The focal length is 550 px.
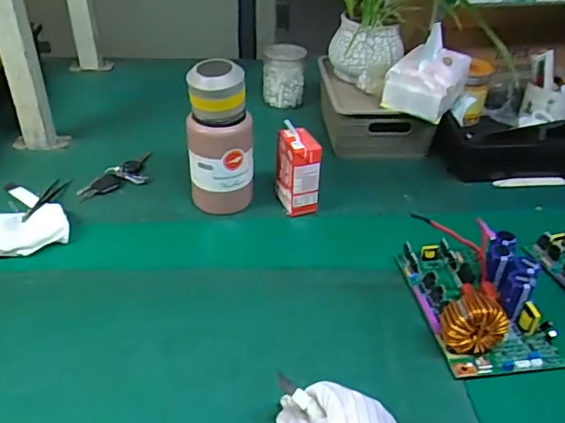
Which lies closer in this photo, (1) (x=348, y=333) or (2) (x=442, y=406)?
(2) (x=442, y=406)

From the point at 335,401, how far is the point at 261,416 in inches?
3.24

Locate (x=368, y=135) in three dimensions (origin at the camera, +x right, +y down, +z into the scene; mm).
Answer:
(137, -121, 874)

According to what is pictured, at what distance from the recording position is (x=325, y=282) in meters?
0.68

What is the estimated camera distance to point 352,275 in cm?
69.0

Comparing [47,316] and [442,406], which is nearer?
[442,406]

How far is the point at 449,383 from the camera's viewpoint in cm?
54.9

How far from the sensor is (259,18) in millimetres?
2296

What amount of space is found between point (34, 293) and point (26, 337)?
0.07m

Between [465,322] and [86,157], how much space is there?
0.64 m

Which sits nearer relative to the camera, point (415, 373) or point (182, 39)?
point (415, 373)

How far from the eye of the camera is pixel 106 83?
44.25 inches

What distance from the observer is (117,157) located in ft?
2.92

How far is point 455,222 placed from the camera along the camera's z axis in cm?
74.9

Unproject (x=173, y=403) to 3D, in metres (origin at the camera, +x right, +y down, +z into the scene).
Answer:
(-0.104, 0.184, 0.526)

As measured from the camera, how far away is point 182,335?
1.970 feet

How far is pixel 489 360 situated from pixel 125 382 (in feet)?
1.21

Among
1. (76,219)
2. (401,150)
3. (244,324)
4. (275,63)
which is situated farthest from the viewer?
(275,63)

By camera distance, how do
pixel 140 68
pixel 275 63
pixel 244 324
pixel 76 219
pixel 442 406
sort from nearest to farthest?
1. pixel 442 406
2. pixel 244 324
3. pixel 76 219
4. pixel 275 63
5. pixel 140 68

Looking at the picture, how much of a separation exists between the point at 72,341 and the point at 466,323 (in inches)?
16.34

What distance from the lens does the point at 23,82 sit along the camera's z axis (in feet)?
2.73

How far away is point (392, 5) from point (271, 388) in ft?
2.11

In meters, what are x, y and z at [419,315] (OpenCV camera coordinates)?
(0.156, 0.118, 0.627)
